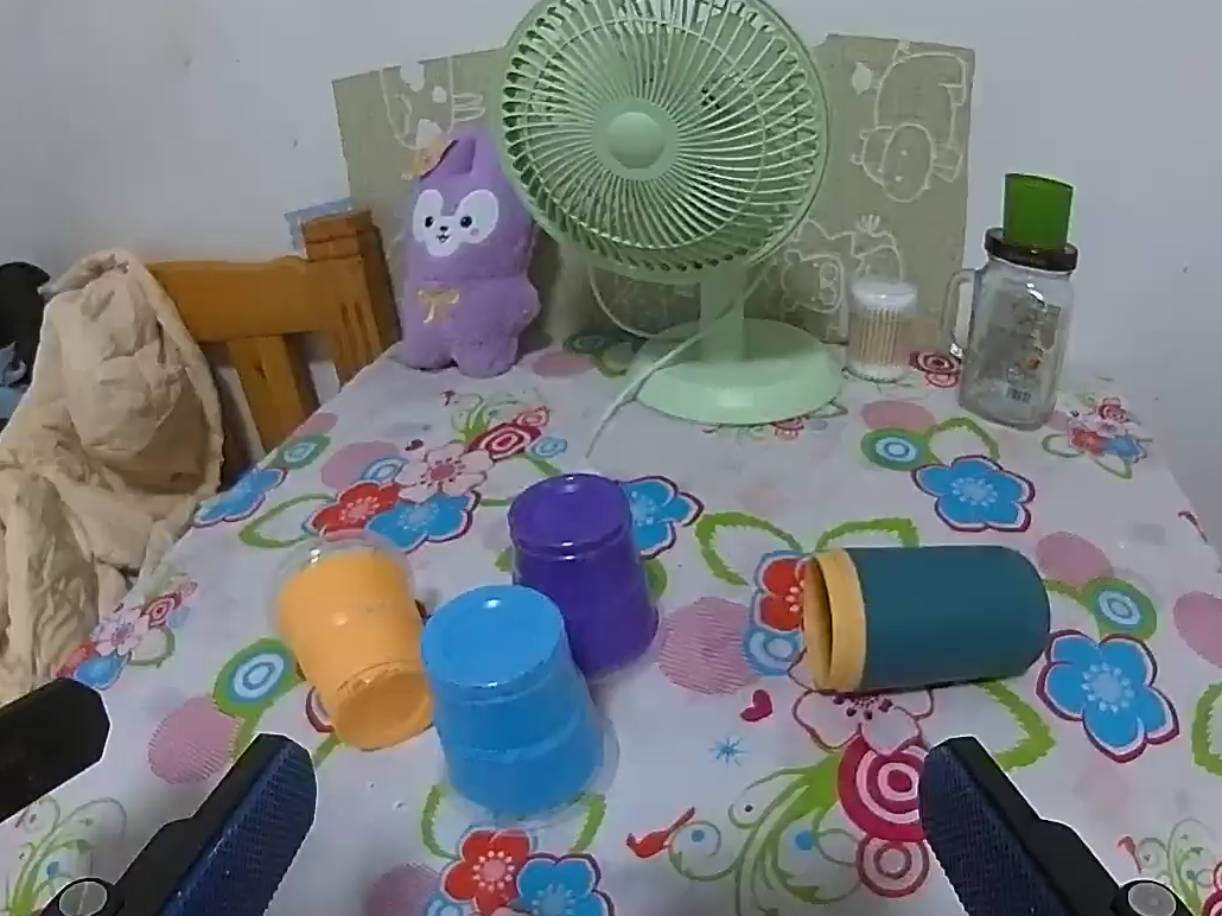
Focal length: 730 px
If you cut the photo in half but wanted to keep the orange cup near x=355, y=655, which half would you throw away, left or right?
right
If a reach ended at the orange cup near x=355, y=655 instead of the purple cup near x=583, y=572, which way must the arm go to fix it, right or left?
right
